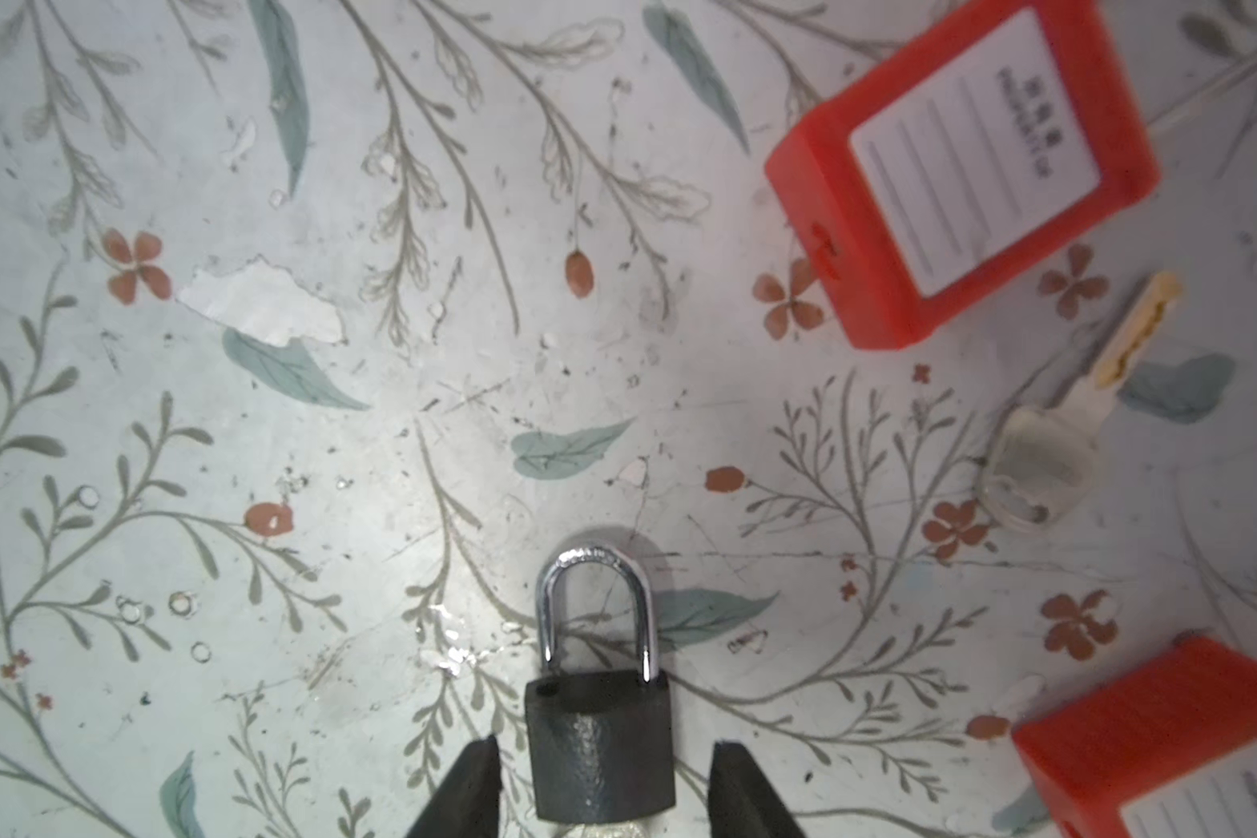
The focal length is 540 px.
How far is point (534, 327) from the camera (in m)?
0.110
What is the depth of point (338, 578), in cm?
12.2
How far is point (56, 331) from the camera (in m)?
0.113
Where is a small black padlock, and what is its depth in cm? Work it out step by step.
Pixel: (598, 719)
Opposite edges: (526, 691), (665, 677)
Apparent size = √((665 − 526)² + (691 − 677)²) = 140 px
Physical size ≈ 3.0 cm
Distance = focal length × physical size ÷ apparent size = 540 × 3.0 ÷ 140 = 11.6 cm
